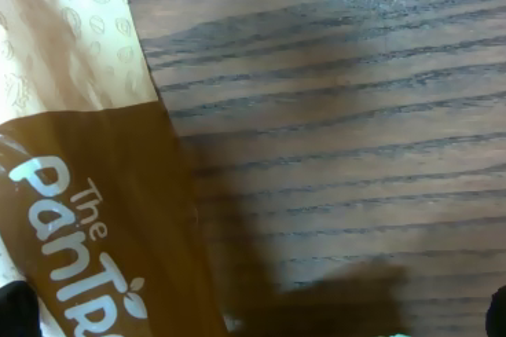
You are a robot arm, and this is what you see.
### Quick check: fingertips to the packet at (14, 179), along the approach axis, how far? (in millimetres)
5

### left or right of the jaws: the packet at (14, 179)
left

